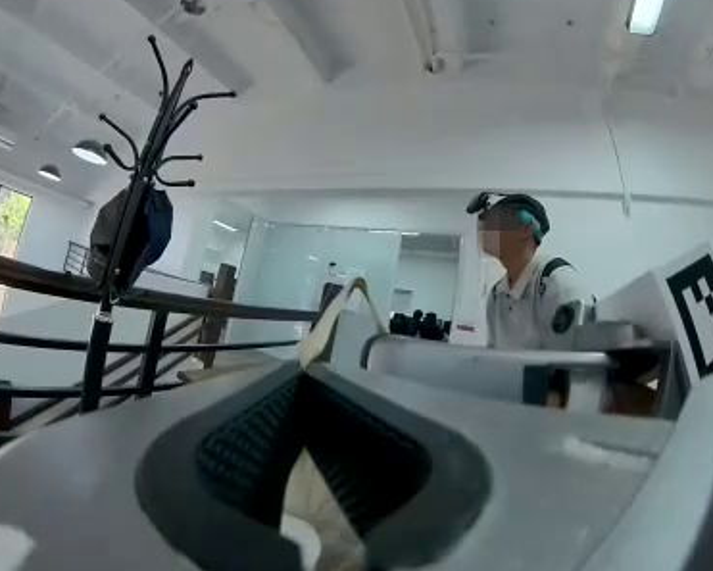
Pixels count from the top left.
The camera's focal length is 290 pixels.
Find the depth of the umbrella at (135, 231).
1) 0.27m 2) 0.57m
2
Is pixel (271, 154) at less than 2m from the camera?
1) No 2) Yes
1
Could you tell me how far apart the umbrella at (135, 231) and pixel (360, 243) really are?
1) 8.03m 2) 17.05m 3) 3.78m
3
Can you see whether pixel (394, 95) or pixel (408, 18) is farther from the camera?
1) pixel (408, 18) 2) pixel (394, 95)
2
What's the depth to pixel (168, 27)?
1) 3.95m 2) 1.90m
2
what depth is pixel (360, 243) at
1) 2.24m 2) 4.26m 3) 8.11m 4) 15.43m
2
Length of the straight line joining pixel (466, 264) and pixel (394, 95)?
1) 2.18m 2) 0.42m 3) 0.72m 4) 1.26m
1
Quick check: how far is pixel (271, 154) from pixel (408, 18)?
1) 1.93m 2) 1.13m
1
